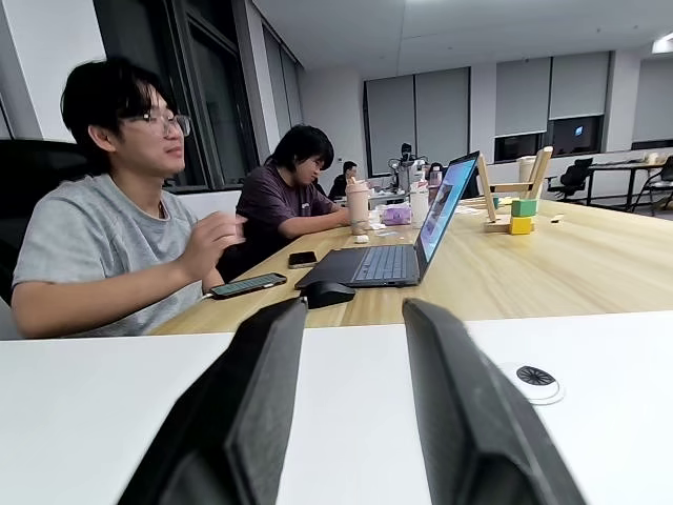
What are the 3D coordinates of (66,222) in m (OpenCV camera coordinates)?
(-0.472, -0.088, 0.542)

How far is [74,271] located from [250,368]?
0.610 metres

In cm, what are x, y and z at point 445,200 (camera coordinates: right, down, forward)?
(17.6, -12.8, 55.1)

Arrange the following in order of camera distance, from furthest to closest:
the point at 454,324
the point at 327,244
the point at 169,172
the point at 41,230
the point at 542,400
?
the point at 327,244 → the point at 169,172 → the point at 41,230 → the point at 542,400 → the point at 454,324

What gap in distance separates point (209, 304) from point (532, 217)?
754mm

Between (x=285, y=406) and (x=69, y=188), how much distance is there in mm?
745

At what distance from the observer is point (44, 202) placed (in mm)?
550

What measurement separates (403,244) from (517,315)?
438 millimetres

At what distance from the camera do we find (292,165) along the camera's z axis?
1214 millimetres

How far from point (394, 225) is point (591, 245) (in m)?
0.557

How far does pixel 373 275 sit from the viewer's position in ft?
1.856

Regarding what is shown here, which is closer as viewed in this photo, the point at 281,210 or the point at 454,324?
the point at 454,324

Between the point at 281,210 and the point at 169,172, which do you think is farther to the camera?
the point at 281,210

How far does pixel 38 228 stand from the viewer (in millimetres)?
513

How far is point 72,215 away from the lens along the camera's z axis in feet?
1.815

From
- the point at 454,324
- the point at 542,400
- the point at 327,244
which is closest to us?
the point at 454,324

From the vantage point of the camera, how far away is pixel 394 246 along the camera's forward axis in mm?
766

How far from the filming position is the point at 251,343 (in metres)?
0.069

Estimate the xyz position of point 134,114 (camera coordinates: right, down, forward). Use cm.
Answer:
(-40.2, -30.7, 61.1)

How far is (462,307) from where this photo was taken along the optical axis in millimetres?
418

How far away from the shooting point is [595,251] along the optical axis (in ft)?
1.927

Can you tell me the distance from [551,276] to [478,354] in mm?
517

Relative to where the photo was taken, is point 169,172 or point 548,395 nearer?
point 548,395
